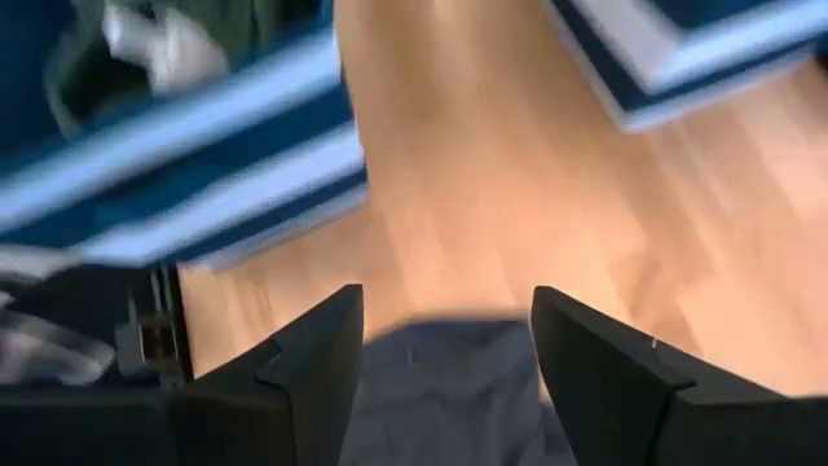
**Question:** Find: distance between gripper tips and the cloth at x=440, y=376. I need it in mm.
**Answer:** It's 315 mm.

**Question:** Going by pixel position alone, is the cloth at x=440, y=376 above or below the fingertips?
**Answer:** The cloth at x=440, y=376 appears below the fingertips in the image.

